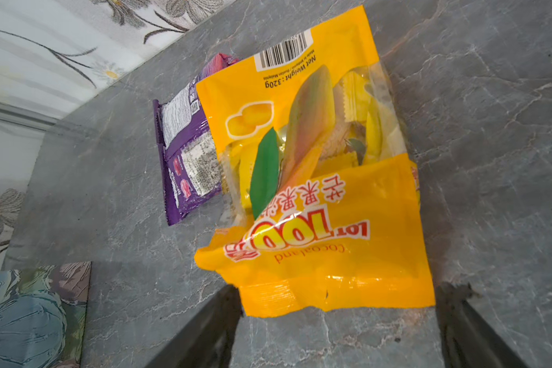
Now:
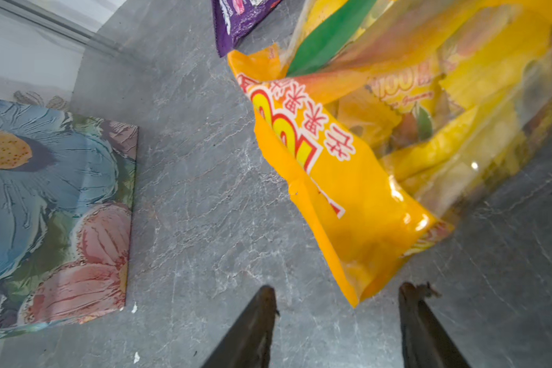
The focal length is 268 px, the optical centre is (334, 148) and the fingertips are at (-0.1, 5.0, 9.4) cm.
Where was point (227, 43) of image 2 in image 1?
[175, 214]
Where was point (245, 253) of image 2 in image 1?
out of view
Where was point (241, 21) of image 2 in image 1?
[188, 202]
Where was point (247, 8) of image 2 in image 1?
[193, 194]
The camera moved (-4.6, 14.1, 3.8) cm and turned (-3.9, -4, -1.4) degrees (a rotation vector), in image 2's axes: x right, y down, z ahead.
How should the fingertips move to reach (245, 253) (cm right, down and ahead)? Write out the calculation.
In image 1: out of view, so can't triangulate
Depth ≈ 19.9 cm
Right of the camera ≈ -6.6 cm
Down from the camera ≈ 7.4 cm
Offset = (right, down, depth) − fingertips = (-6.6, 7.4, 19.9) − (-0.1, 5.0, 9.4) = (-6.5, 2.4, 10.5) cm
If I closed now, would that point be between the fingertips? no
